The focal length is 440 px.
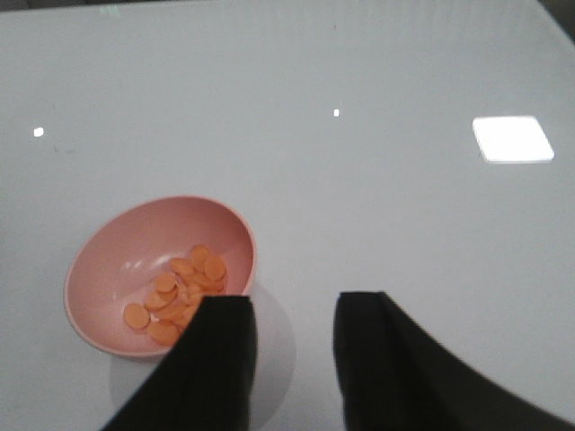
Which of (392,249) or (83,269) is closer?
(83,269)

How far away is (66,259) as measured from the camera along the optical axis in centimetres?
39.5

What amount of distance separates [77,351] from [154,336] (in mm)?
64

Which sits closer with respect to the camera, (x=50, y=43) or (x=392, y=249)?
(x=392, y=249)

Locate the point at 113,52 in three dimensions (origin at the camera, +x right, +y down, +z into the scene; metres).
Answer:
(-0.247, -0.221, 0.644)

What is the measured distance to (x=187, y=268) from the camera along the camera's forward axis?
1.174 feet

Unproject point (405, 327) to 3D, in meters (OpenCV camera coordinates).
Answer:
(0.026, 0.026, 0.095)

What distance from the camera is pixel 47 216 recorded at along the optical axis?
1.417 feet

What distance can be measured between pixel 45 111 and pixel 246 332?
1.853 ft

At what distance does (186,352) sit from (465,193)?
37.7 centimetres

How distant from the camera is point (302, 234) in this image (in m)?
0.392

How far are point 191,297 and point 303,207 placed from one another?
135mm

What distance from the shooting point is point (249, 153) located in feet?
1.548

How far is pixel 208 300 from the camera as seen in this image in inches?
4.27

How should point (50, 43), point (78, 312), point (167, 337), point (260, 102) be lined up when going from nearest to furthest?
point (78, 312) < point (167, 337) < point (260, 102) < point (50, 43)

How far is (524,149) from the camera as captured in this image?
0.444m

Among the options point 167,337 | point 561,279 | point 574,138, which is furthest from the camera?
point 574,138

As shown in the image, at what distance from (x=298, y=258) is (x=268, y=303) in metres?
0.049

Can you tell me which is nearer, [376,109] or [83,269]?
[83,269]

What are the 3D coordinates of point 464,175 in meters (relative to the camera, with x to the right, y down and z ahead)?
(0.172, -0.029, 0.427)

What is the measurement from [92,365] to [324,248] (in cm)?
19.9

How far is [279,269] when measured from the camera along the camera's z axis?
36.8 cm

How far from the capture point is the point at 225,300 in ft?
0.354
